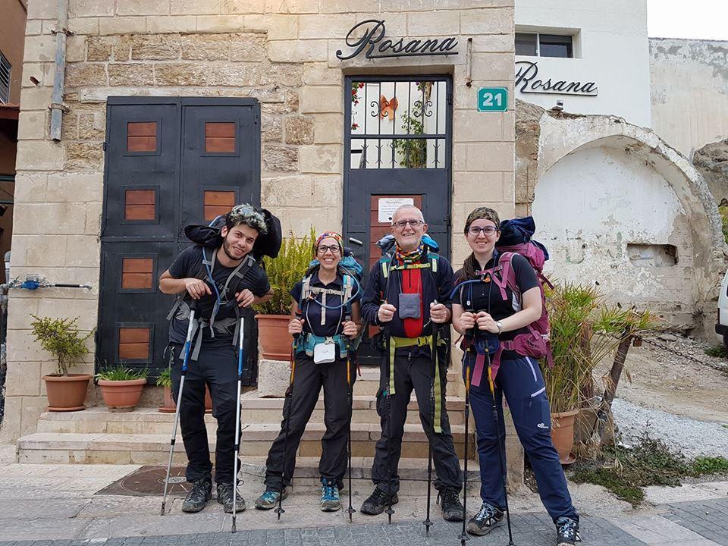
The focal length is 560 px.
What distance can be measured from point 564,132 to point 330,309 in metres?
8.96

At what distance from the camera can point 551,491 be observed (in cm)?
324

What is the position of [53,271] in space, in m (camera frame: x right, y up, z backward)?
(-3.17, 0.01, -5.69)

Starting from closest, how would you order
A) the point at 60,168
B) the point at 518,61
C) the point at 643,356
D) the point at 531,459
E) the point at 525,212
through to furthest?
the point at 531,459 → the point at 60,168 → the point at 525,212 → the point at 643,356 → the point at 518,61

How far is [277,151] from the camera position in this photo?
18.9ft

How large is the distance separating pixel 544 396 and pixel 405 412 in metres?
0.89

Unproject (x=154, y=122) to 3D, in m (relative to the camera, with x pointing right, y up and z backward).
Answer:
(-2.20, 1.58, -5.86)

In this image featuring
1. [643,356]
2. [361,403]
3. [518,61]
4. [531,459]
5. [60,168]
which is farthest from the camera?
[518,61]

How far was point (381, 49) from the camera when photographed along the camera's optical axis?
571cm

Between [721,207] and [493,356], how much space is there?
43.0 feet

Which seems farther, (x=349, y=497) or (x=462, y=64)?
(x=462, y=64)

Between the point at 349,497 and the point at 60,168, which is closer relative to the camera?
the point at 349,497

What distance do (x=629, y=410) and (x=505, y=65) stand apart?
3.83 metres

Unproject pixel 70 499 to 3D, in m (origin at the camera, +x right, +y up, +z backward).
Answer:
(-2.07, -1.60, -3.93)

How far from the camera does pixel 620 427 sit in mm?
5254

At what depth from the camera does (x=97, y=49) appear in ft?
19.4

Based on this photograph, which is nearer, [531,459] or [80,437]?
[531,459]

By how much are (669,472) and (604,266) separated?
7.64 metres

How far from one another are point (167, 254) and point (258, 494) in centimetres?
285

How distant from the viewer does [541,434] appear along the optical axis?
3287mm

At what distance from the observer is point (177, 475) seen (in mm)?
4406

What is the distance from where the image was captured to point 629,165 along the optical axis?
1151 centimetres

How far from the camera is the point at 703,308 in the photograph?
10914mm
